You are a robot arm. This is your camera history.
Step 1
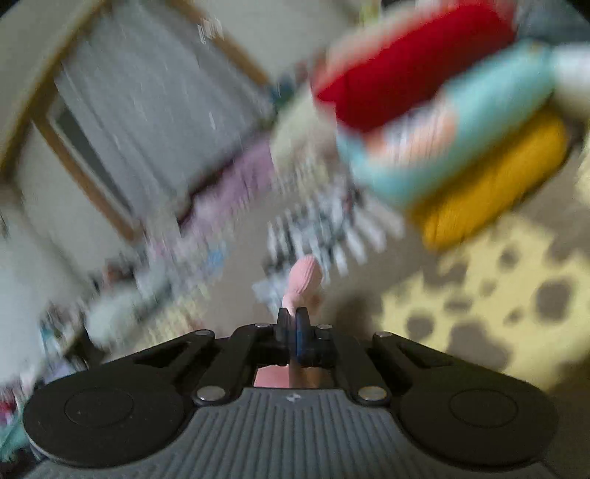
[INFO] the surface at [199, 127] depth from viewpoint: 5.0 ft
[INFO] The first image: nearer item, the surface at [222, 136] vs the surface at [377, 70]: the surface at [377, 70]
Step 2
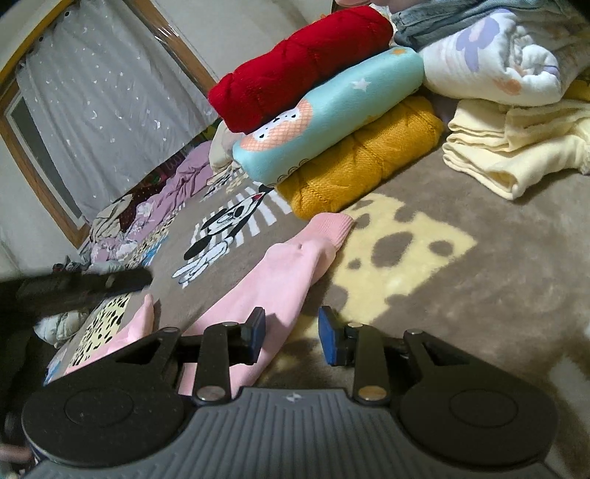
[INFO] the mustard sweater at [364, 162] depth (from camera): 0.7 ft
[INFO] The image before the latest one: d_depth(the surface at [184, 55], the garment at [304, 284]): 3.8 ft
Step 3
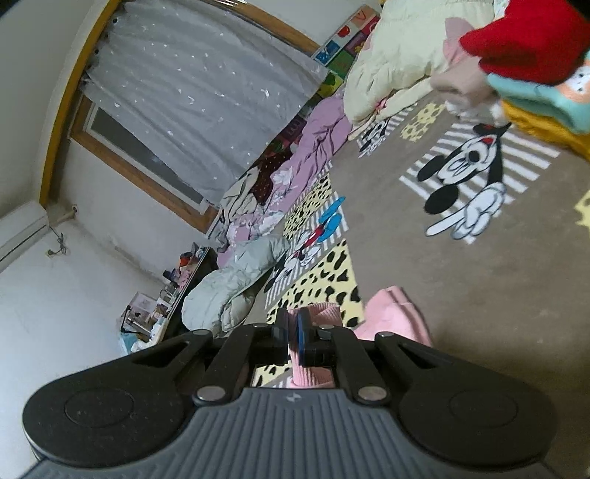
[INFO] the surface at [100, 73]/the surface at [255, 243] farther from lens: the surface at [100, 73]
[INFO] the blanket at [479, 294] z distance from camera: 0.8 ft
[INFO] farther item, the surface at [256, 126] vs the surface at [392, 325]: the surface at [256, 126]
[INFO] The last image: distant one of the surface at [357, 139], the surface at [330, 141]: the surface at [330, 141]
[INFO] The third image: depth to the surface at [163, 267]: 7.4 ft
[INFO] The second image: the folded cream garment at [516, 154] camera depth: 0.4 ft
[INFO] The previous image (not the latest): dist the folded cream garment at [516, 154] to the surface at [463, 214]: 0.2 ft
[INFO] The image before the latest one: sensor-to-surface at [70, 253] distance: 5.4 ft
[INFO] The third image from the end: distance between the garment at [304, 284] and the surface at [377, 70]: 0.5 ft
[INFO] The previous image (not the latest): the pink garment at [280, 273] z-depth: 0.6 ft
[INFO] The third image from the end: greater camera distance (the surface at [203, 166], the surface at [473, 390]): the surface at [203, 166]
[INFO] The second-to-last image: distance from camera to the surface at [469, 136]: 0.5 ft
